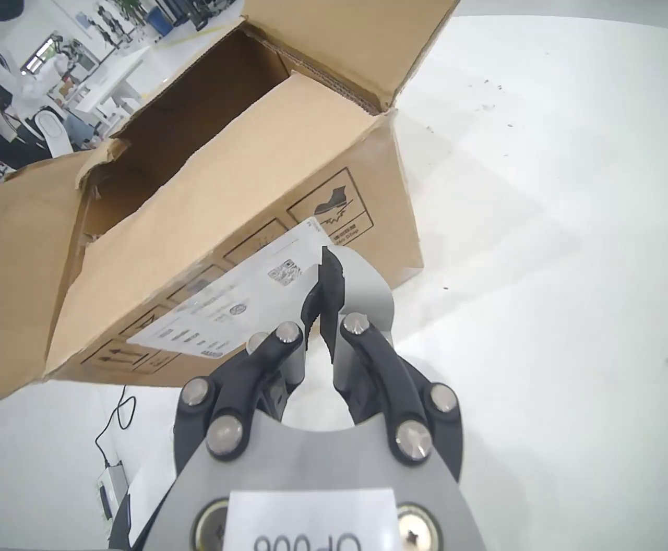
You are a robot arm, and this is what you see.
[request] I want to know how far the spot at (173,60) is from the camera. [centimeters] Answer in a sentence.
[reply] The spot at (173,60) lies at roughly 343.1 cm from the camera.
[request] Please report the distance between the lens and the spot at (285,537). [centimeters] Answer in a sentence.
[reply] The camera sees the spot at (285,537) at a depth of 4.2 cm.
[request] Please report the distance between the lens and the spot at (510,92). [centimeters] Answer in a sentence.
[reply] The distance from the camera to the spot at (510,92) comes out to 25.5 cm.
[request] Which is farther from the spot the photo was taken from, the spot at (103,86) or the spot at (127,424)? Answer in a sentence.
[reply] Given the spot at (103,86) and the spot at (127,424), the farther one from the lens is the spot at (103,86).
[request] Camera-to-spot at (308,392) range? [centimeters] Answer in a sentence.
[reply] From the lens, the spot at (308,392) is about 22.7 cm away.
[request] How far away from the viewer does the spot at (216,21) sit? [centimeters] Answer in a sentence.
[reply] The depth of the spot at (216,21) is 349.9 cm.
